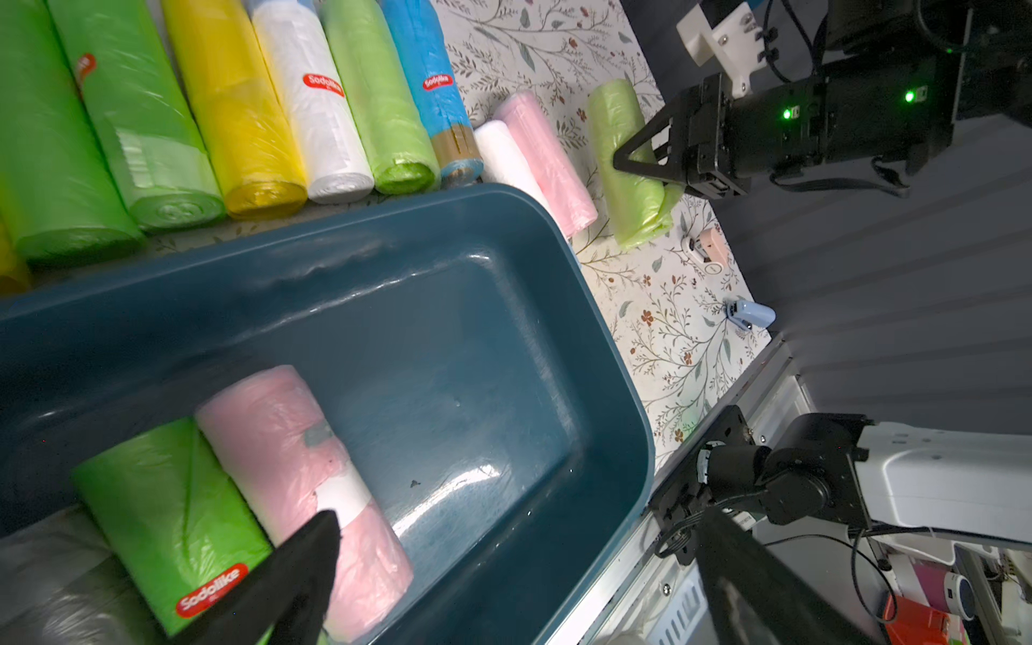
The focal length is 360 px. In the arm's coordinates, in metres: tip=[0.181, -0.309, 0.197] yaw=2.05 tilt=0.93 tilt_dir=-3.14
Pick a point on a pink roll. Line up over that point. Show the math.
Pink roll: pixel (277, 446)
Spot straight below the gripper: (375, 482)
Error right in the picture ≈ -0.057 m
Error up in the picture ≈ 0.020 m
Picture right, in the arm's axes = (cos(yaw), sin(yaw)) = (cos(2.05), sin(2.05)) = (-0.461, 0.887)
Picture up, in the arm's axes = (-sin(yaw), cos(yaw)) = (-0.887, -0.461)
Move = error right × picture right + error up × picture up = -0.057 × (-0.461, 0.887) + 0.020 × (-0.887, -0.461) = (0.009, -0.060) m
Goal = tip + move = (0.181, -0.309) + (0.009, -0.060) = (0.190, -0.369) m
Distance to move = √(0.009² + (-0.060)²) = 0.061 m
Already lined up (within 0.02 m)? 0.061 ≥ 0.02, so no
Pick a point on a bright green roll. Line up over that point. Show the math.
Bright green roll: pixel (395, 140)
Spot straight below the gripper: (375, 482)
Error right in the picture ≈ -0.020 m (measured parallel to the ground, though from here the point appears right of the landing spot)
Error up in the picture ≈ 0.213 m
Picture right, in the arm's axes = (cos(yaw), sin(yaw)) = (cos(2.05), sin(2.05)) = (-0.461, 0.887)
Picture up, in the arm's axes = (-sin(yaw), cos(yaw)) = (-0.887, -0.461)
Move = error right × picture right + error up × picture up = -0.020 × (-0.461, 0.887) + 0.213 × (-0.887, -0.461) = (-0.180, -0.116) m
Goal = tip + move = (0.181, -0.309) + (-0.180, -0.116) = (0.001, -0.425) m
Distance to move = √((-0.180)² + (-0.116)²) = 0.214 m
Already lined up (within 0.02 m)? 0.214 ≥ 0.02, so no
